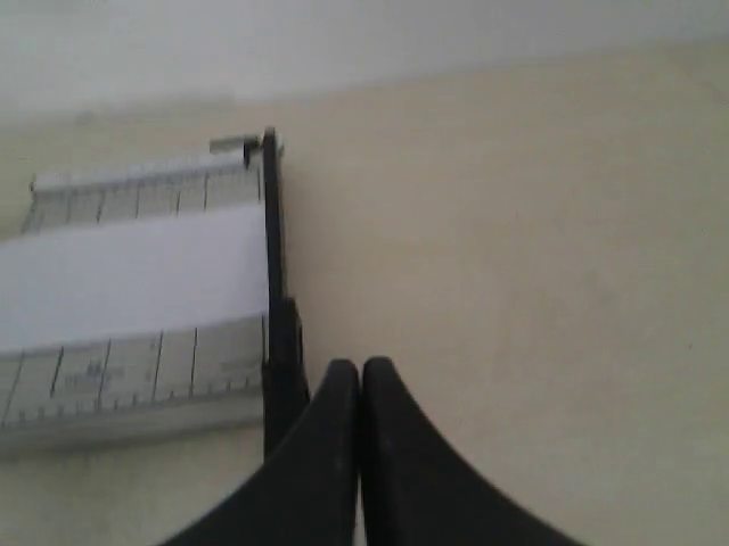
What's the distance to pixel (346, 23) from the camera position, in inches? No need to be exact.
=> around 20in
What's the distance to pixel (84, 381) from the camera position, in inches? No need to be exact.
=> around 13in
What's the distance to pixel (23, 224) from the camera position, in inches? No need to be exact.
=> around 19in
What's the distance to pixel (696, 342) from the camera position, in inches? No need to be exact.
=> around 14in
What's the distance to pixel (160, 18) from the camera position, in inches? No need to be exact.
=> around 20in
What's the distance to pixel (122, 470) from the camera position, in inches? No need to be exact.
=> around 13in
